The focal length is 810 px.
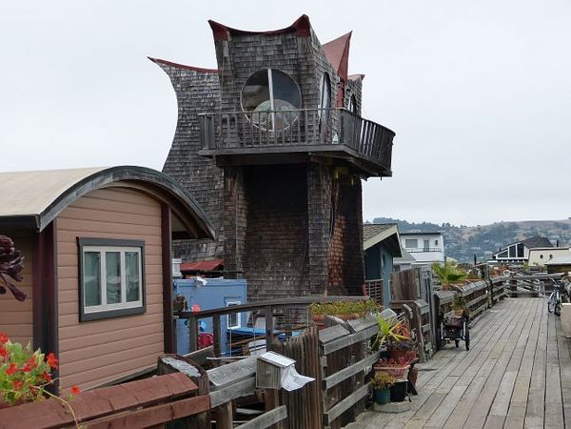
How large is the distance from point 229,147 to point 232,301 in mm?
8766

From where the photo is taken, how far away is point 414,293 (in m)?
12.9

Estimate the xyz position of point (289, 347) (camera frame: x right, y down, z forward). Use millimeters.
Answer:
(34, 1050, 6426)

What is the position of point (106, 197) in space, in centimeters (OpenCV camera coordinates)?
(-187, -17, 846)

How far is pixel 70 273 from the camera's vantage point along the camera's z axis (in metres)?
7.79

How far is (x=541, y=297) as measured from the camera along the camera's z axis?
110 ft

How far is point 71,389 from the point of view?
11.6 feet

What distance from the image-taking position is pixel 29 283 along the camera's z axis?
24.2 ft

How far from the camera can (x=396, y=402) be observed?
8914mm

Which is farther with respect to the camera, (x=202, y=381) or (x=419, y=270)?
(x=419, y=270)

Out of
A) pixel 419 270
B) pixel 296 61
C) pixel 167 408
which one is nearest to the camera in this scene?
pixel 167 408

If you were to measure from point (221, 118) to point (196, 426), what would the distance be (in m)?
19.5

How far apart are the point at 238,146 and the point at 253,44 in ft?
10.3

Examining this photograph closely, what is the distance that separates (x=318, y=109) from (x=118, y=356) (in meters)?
14.7

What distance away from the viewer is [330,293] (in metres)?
25.6

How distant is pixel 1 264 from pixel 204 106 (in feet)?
79.5

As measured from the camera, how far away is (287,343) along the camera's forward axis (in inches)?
253

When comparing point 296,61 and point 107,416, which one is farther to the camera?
point 296,61

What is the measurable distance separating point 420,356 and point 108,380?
224 inches

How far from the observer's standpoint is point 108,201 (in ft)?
27.9

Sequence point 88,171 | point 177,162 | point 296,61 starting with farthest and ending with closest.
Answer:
1. point 177,162
2. point 296,61
3. point 88,171

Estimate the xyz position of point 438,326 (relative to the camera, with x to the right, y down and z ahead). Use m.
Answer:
(2.80, 2.05, 14.91)

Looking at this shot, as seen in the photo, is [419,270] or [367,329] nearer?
[367,329]
